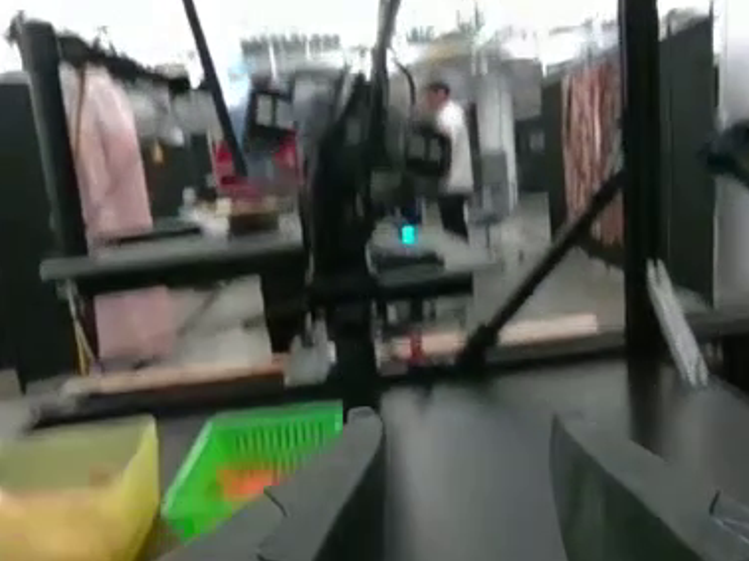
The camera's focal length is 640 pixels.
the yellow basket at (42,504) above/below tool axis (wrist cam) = down 0.20 m
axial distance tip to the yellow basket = 0.26 m
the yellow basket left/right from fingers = left 0.25 m
